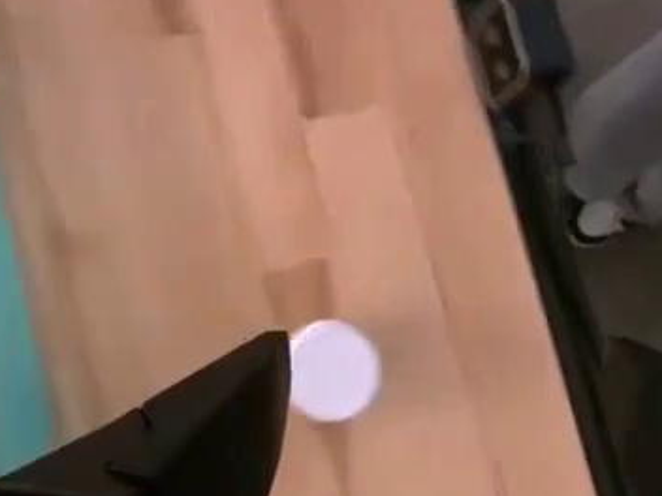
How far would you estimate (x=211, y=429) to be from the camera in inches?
2.85

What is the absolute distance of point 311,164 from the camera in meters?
0.321

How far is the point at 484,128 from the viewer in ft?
1.077

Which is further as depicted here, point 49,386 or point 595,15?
point 595,15

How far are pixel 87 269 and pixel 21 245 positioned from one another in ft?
0.106

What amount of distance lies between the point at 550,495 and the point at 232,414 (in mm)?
284

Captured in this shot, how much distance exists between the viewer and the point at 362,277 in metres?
0.317

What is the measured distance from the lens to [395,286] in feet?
1.040

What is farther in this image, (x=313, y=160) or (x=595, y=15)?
(x=595, y=15)

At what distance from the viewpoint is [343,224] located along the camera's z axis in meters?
0.319

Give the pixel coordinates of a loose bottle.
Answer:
(335,372)

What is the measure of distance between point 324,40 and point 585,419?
24.7cm

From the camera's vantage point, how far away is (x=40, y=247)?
12.11 inches

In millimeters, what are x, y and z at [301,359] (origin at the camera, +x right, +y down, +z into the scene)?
(-12, 47, 259)

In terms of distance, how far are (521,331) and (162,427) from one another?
0.906 ft

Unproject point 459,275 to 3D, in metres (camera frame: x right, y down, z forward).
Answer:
(0.069, 0.015, 0.320)

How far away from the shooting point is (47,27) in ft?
1.055

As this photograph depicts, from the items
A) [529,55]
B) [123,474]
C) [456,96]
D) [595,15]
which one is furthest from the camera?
[595,15]
